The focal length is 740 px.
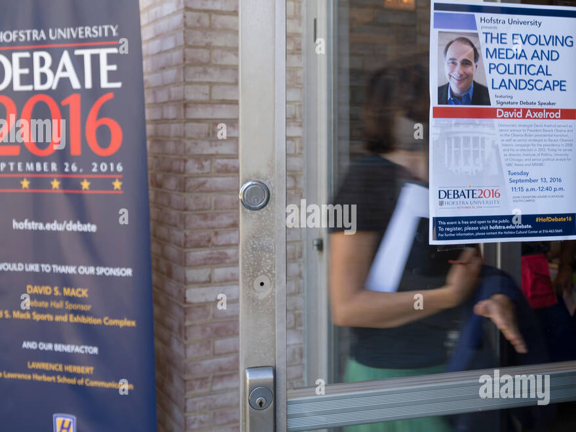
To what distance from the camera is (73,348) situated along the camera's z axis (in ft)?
9.85

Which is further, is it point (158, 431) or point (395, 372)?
point (158, 431)

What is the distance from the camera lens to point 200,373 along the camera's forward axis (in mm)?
3107

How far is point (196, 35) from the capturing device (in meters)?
3.08

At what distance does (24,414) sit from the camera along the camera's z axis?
120 inches

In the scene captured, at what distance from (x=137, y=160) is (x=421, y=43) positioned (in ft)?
5.41

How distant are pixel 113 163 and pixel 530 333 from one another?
6.13 ft

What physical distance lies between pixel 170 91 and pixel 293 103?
73.4 inches

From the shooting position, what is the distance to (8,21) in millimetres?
3031

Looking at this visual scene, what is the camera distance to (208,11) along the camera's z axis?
310cm

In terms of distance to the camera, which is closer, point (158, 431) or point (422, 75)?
point (422, 75)

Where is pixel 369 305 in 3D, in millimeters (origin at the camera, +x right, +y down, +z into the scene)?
(169, 184, 1524)

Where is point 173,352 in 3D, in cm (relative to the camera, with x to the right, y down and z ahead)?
(-49, 59, 322)

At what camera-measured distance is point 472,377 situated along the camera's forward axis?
1.55 m

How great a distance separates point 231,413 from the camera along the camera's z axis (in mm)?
3174

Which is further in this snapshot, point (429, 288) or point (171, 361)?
point (171, 361)

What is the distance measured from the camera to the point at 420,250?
5.03 ft

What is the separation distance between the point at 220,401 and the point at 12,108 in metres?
1.46

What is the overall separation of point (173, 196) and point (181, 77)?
51 centimetres

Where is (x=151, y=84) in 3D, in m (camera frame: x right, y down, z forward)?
(-0.62, -0.60, 3.45)

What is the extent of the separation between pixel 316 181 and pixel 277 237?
0.15 meters
